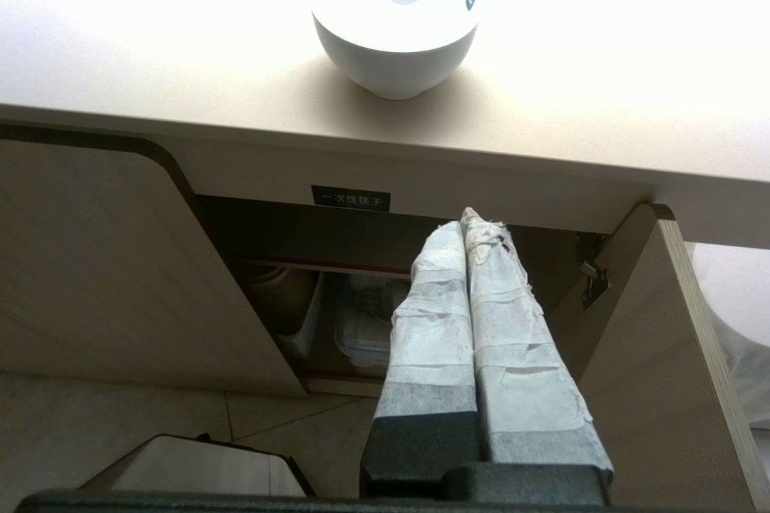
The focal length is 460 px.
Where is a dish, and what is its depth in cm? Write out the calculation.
Pixel: (395, 58)
Opposite edges: (324, 50), (468, 50)
Apparent size = 468 - 324 = 144 px
Actual size: about 9.5 cm
Depth = focal length * actual size / apparent size = 460 * 9.5 / 144 = 30.3 cm
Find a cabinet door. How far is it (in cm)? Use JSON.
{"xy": [670, 370], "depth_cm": 34.6}
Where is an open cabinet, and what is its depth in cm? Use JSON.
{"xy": [310, 284], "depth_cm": 96.3}
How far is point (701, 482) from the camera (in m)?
0.311
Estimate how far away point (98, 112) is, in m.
0.320
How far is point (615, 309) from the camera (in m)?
0.433
